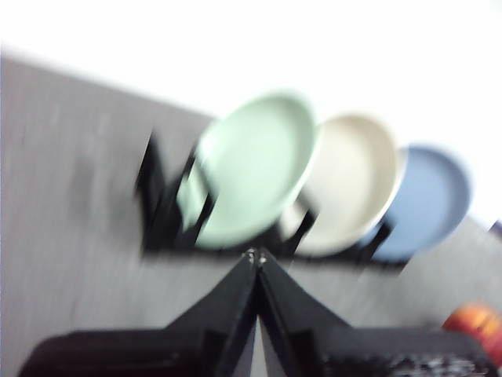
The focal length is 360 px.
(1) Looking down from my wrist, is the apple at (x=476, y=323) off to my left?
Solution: Nope.
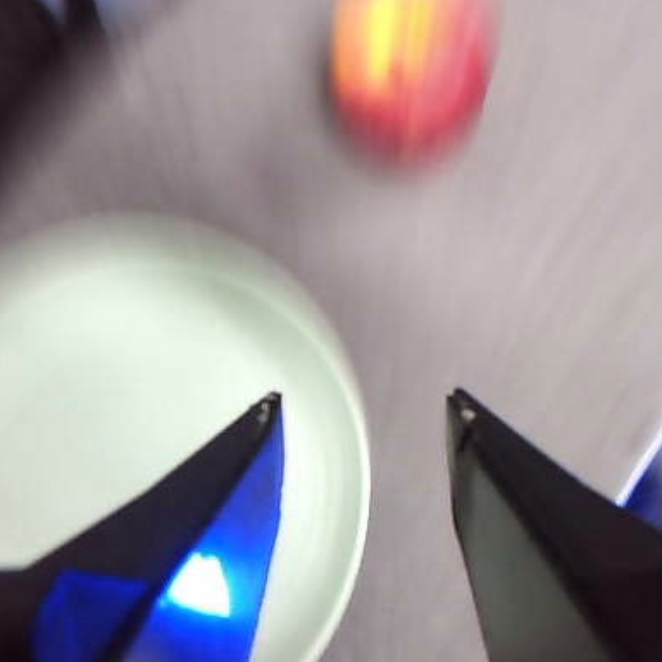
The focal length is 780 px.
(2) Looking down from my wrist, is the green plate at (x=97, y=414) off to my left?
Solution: Yep.
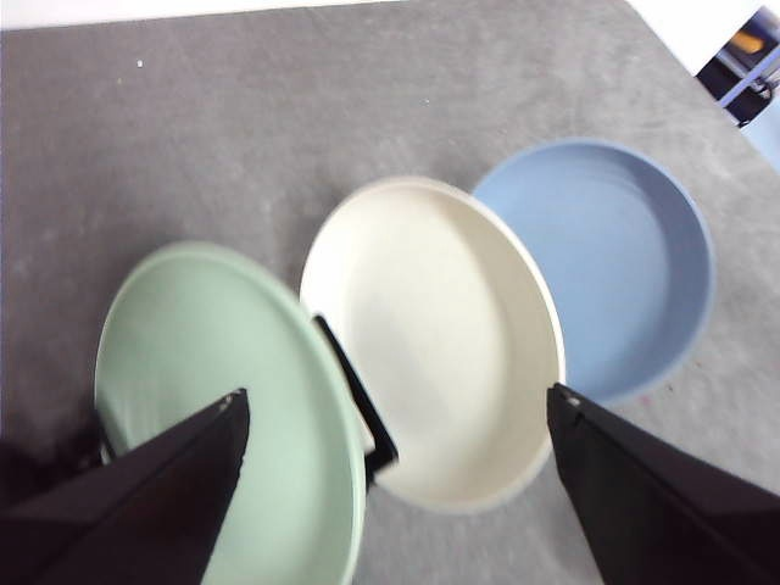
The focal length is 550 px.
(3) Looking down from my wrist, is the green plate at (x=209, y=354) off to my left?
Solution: Yep.
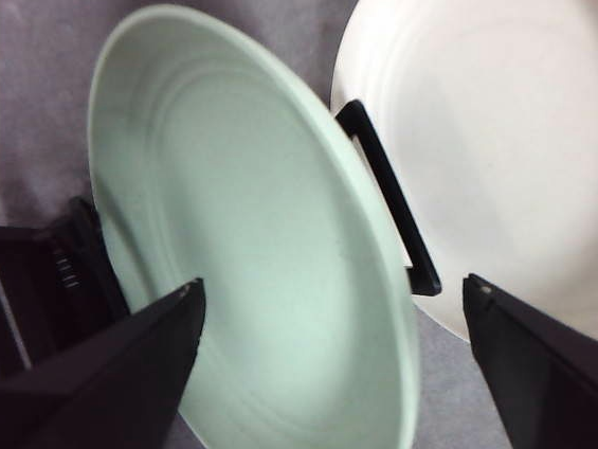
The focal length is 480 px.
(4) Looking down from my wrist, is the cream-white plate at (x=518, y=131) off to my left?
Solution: Nope.
